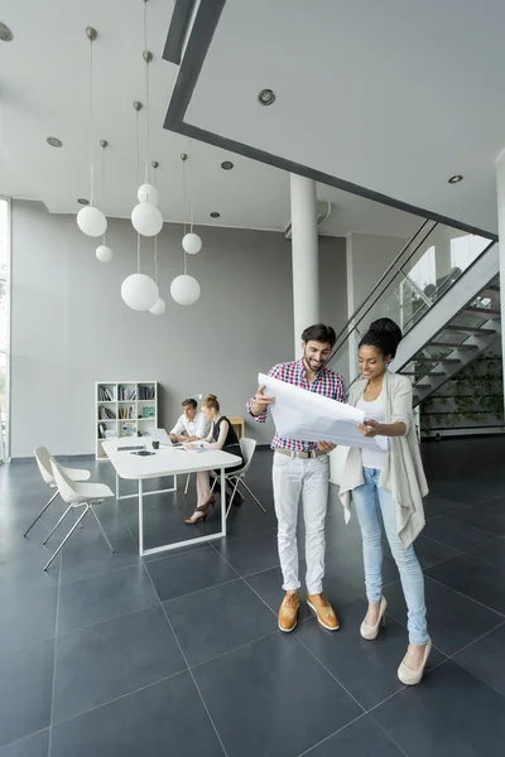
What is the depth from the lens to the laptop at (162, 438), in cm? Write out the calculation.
Edges: (150, 431), (172, 445)
Real span across the view: about 38.3 cm
Span in the image = sqrt((172 - 150)^2 + (445 - 431)^2) = 26 px
Focal length: about 360 px
Depth = focal length * real span / span in the image = 360 * 38.3 / 26 = 530.3 cm
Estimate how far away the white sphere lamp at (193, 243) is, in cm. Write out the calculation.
Edges: (192, 232), (192, 255)
Real span across the view: about 29.3 cm
Span in the image = 255 - 232 = 23 px
Depth = focal length * real span / span in the image = 360 * 29.3 / 23 = 458.6 cm
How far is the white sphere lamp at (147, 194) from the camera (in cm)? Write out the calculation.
Edges: (147, 183), (147, 203)
Real span across the view: about 19.0 cm
Span in the image = 203 - 183 = 20 px
Depth = focal length * real span / span in the image = 360 * 19.0 / 20 = 342.0 cm
